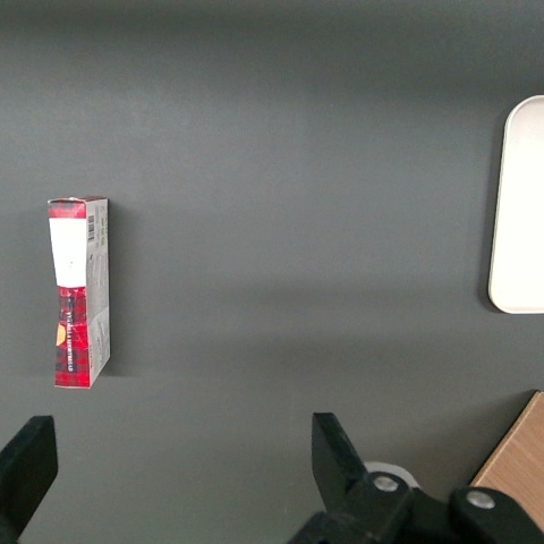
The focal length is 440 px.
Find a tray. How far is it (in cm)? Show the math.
Position in the image: (532, 205)
Edge pixels: (529, 98), (529, 313)
Span in the image = 313 − 98 = 215 px
Physical span ≈ 25.9 cm
Depth = focal length × physical span ÷ span in the image = 440 × 25.9 ÷ 215 = 53.0 cm
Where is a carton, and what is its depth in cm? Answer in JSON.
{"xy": [81, 295], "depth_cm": 44.4}
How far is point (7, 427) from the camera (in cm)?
59.4
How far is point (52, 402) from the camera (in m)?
0.57
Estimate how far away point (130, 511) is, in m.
0.60
